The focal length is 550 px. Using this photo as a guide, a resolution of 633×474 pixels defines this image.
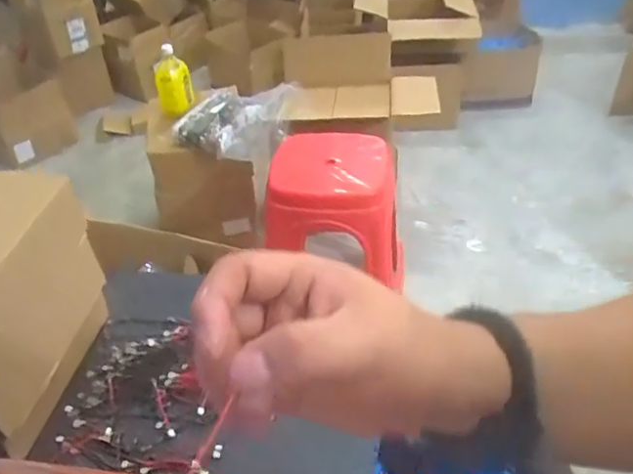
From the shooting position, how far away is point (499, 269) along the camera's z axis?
156.7 centimetres

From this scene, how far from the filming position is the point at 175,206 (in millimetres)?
1506

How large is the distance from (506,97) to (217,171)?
1543 millimetres

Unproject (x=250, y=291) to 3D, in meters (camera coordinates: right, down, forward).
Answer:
(-0.028, 0.024, 0.235)

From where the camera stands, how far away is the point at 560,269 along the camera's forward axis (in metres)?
1.564

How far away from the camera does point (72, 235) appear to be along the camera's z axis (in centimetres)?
45.3

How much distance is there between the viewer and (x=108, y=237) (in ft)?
3.386

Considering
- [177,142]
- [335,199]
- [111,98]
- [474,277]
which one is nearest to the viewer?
[335,199]

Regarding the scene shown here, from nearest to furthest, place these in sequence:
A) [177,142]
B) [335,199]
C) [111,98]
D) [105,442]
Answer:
[105,442] → [335,199] → [177,142] → [111,98]

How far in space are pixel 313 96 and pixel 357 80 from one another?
2.141 feet

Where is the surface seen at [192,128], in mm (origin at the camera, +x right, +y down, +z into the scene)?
(-311, -271, 1354)

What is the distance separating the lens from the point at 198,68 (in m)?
2.447

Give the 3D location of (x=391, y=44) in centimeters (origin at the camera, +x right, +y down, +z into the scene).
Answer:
(24.7, -63.4, 181.0)

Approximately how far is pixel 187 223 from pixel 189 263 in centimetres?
52.7

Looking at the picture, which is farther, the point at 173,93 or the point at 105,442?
the point at 173,93

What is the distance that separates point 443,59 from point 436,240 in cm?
71.3

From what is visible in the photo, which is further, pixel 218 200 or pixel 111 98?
pixel 111 98

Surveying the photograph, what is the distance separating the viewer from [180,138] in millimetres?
1374

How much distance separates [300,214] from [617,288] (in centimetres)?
96.1

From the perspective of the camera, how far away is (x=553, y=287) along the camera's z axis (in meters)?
1.534

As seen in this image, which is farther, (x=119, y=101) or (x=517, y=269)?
(x=119, y=101)

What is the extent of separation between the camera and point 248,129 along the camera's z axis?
4.728ft

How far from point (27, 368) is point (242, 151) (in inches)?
41.55
